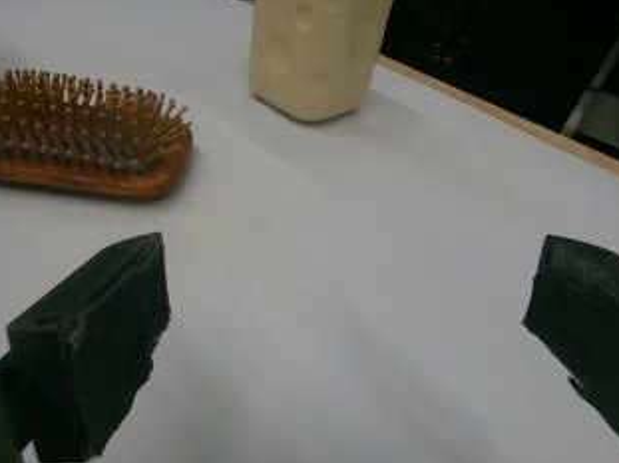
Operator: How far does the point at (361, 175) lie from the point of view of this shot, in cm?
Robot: 30.0 cm
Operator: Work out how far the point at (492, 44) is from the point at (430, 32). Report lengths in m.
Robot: 0.287 m
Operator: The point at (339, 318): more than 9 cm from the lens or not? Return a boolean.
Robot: true
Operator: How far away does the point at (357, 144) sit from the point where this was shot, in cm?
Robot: 33.7 cm
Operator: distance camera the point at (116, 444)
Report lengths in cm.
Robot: 14.1 cm
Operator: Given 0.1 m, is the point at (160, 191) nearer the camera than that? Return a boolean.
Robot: false
